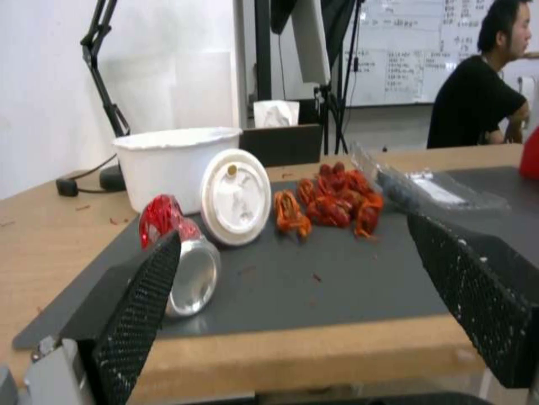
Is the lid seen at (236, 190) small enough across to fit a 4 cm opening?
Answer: Nope.
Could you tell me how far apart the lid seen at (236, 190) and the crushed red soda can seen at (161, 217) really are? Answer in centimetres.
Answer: 8.8 cm.
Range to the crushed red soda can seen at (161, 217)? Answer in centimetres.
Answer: 29.1 cm.
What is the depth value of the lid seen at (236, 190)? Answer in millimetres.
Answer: 332 mm.
